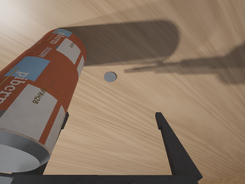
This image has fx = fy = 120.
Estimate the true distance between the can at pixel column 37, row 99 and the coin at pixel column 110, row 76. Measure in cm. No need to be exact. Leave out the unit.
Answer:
13
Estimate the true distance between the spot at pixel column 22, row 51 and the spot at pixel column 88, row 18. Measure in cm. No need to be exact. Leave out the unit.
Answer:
10
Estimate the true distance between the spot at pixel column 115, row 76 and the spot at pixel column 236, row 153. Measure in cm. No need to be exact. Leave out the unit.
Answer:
54
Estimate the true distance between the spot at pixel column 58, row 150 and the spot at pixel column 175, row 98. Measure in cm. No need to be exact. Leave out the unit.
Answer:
36
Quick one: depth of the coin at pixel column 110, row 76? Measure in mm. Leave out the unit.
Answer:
193
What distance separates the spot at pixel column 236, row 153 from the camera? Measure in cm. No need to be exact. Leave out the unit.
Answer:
44
